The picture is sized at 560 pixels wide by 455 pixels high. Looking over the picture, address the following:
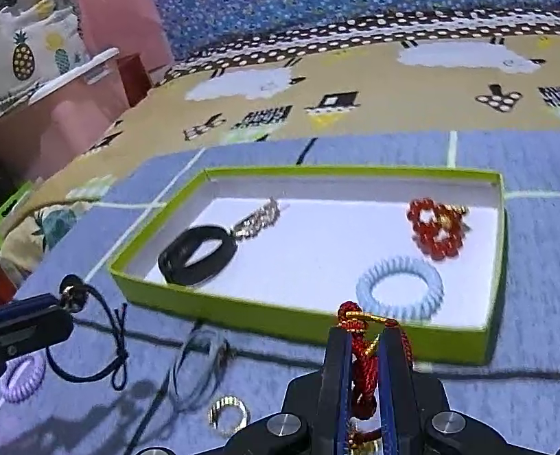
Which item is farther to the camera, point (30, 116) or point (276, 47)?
point (276, 47)

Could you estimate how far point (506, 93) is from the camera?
632 mm

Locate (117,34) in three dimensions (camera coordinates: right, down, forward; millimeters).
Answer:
(-703, -780, 1529)

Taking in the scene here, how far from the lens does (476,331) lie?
0.185 metres

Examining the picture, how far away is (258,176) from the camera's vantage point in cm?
39.1

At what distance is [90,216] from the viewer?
1.599 ft

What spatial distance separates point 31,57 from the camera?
947 mm

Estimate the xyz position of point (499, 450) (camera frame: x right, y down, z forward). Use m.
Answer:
(0.036, 0.038, 0.057)

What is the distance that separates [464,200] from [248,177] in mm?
197

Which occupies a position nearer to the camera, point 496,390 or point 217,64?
point 496,390

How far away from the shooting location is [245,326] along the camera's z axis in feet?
0.875

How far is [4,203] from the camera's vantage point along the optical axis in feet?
3.338

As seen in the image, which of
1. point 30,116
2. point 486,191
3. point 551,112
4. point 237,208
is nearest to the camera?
point 486,191

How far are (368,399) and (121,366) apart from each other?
0.221m

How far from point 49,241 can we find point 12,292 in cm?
40.7

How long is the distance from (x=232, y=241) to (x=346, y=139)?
0.191m

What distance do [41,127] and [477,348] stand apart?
121.8cm

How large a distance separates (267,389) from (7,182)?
1.232 metres

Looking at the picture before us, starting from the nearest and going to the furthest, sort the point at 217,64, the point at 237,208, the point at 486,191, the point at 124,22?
the point at 486,191 → the point at 237,208 → the point at 217,64 → the point at 124,22

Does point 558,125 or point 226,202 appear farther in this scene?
point 558,125

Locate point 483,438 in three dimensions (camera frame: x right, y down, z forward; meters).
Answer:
(0.034, 0.037, 0.061)

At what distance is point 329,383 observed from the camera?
86 mm

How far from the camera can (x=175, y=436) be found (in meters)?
0.220
